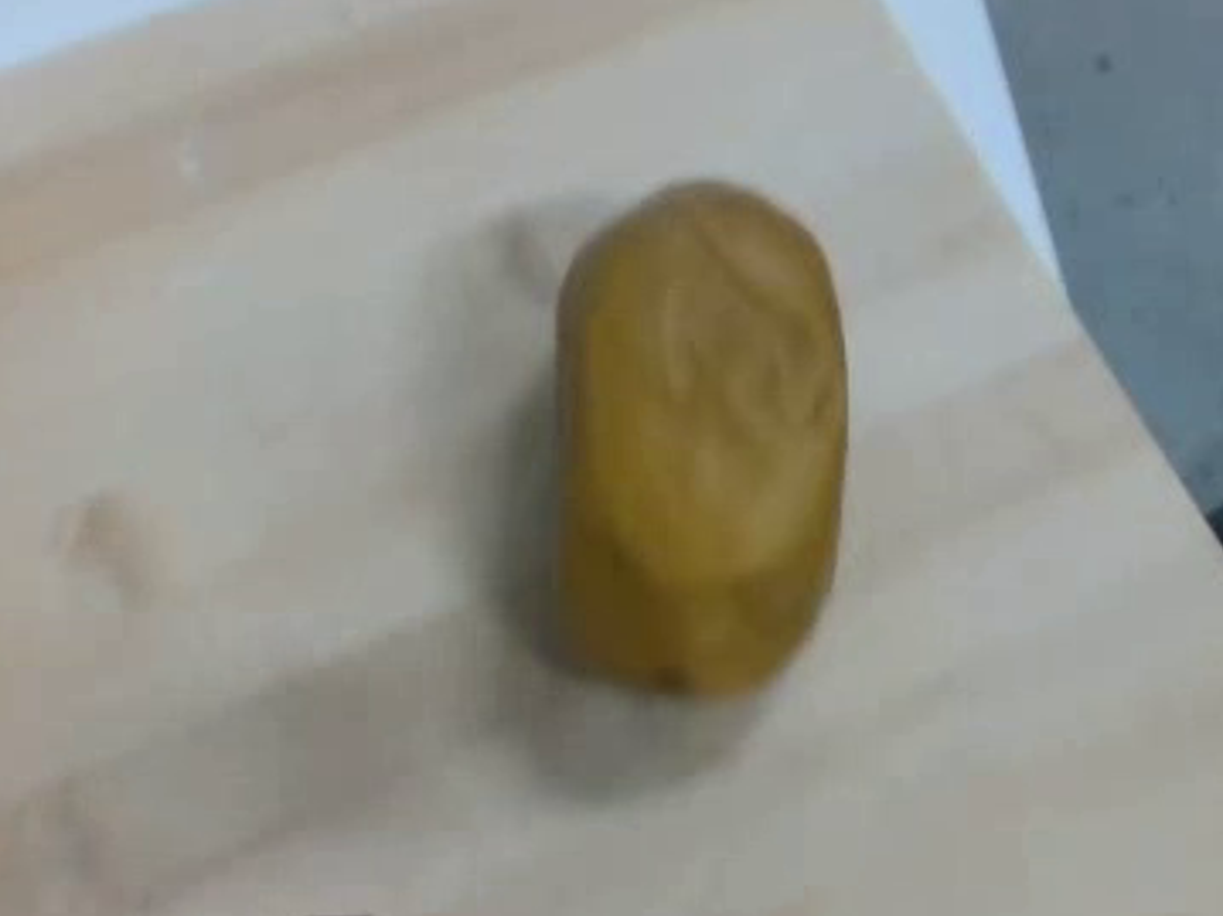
Question: The brown potato near (703, 434): how long?
Answer: ~89 mm.

Question: how far apart the brown potato near (703, 434) and the wooden cutting board near (206, 645)
Answer: ~101 mm.

Question: Find the true width of the brown potato near (703, 434).
Answer: ~46 mm.

